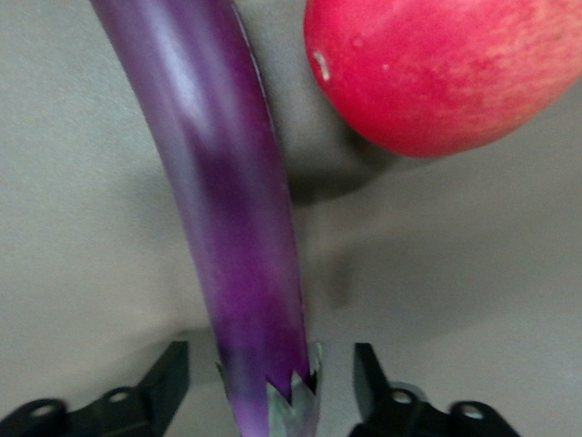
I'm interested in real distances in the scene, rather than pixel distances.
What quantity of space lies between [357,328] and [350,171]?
0.243ft

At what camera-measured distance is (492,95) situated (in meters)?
0.082

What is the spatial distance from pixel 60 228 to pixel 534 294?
219mm

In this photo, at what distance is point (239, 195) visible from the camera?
4.44 inches

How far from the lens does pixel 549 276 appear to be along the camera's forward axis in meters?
0.172

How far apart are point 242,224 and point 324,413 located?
4.63 inches

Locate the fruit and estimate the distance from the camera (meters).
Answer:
(446,64), 0.079 meters

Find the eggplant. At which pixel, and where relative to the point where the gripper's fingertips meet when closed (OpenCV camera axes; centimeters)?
(227, 200), offset (-1.1, -6.9, -5.2)

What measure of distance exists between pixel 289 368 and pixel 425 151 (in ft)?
0.306

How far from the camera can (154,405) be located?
0.393ft

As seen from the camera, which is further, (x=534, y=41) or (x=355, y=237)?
(x=355, y=237)

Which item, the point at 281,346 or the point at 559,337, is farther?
the point at 559,337

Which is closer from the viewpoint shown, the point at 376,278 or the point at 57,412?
the point at 57,412

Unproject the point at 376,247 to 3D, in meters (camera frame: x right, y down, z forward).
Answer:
(0.037, 0.011, 0.158)

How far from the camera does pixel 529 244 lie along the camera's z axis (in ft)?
0.547

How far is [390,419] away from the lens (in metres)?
0.098

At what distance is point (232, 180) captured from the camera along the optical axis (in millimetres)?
111

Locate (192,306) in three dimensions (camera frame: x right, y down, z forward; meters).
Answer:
(-0.045, 0.037, 0.155)

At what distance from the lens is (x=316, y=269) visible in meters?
0.157
